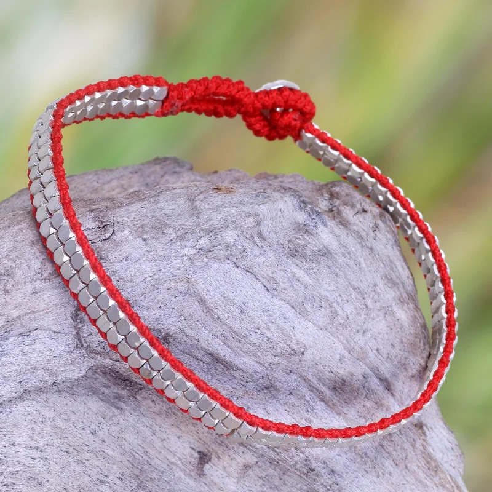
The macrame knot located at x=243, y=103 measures 0.3 inches across.
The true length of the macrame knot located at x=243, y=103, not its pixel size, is 0.9 inches.
